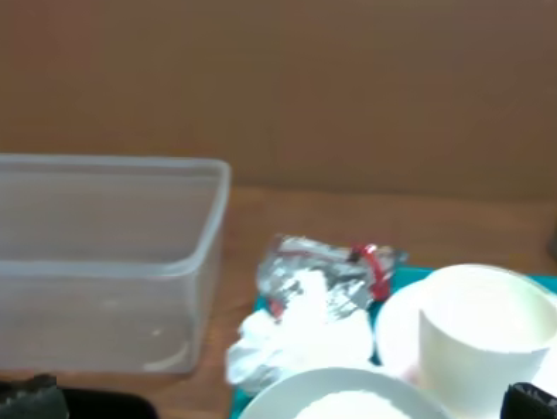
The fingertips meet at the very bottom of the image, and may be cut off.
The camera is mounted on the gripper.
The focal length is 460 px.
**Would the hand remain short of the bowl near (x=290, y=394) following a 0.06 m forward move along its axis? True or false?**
True.

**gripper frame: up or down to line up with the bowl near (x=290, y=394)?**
Down.

